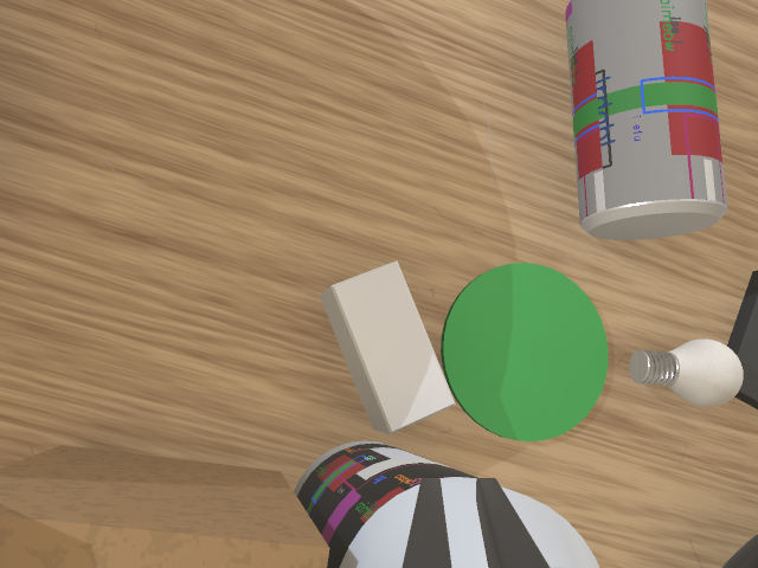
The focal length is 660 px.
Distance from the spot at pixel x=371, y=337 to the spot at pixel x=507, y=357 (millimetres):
82
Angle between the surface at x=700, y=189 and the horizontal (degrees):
4
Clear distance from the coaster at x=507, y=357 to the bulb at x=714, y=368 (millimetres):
10
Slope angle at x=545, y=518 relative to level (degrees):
63
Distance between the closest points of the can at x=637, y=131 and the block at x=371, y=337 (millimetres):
97
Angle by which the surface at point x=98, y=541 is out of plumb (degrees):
90
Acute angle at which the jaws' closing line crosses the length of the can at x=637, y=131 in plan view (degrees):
89
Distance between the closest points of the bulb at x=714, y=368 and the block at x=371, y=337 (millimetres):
101
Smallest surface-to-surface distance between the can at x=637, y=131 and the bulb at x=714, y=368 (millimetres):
54
